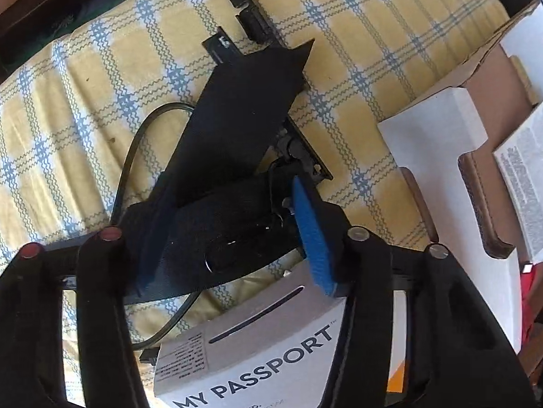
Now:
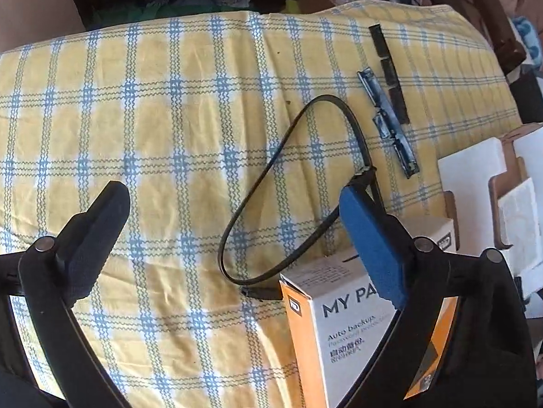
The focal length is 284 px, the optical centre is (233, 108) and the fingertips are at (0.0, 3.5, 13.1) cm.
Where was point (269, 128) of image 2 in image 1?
[99, 182]
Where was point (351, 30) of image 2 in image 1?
out of view
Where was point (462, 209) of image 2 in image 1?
[429, 195]
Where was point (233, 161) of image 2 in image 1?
[76, 234]
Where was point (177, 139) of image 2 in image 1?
[27, 225]
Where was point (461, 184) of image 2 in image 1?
[419, 162]
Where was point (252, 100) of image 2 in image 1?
[72, 156]
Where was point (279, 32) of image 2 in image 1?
[84, 52]
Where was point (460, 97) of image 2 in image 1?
[399, 6]
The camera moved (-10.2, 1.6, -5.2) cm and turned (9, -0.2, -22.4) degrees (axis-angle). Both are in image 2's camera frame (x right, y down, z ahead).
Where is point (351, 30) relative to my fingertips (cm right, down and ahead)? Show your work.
In image 1: out of view, so can't triangulate
Depth ≈ 21.6 cm
Right of the camera ≈ 9.8 cm
Down from the camera ≈ -6.5 cm
From the fingertips = (right, down, depth) - fingertips = (9.8, -6.5, 21.6) - (0.0, 3.5, 13.1) = (9.8, -10.0, 8.5) cm
Is that point where the fingertips would close? no
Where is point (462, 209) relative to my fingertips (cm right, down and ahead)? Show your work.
In image 1: (429, 195)
Lens distortion: too large to triangulate
Depth ≈ 15.1 cm
Right of the camera ≈ 17.2 cm
Down from the camera ≈ 7.6 cm
From the fingertips = (right, down, depth) - fingertips = (17.2, 7.6, 15.1) - (0.0, 3.5, 13.1) = (17.2, 4.1, 2.0) cm
Is that point where the fingertips would close? no
